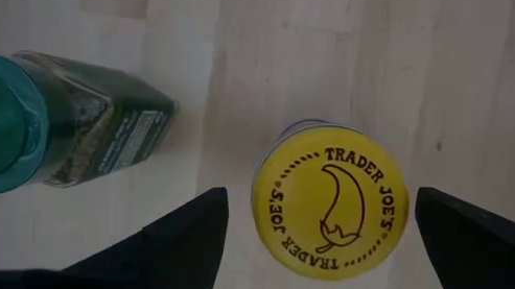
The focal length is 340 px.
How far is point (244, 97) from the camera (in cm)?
20.8
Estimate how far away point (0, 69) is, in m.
0.104
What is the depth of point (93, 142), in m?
0.135
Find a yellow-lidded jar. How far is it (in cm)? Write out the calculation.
Position in the image: (331, 201)
Opposite edges: (258, 172), (401, 234)
Apparent size = sqrt((401 - 258)^2 + (234 - 172)^2) = 156 px
True size ≈ 4.8 cm
Distance = focal length * true size / apparent size = 340 * 4.8 / 156 = 10.5 cm
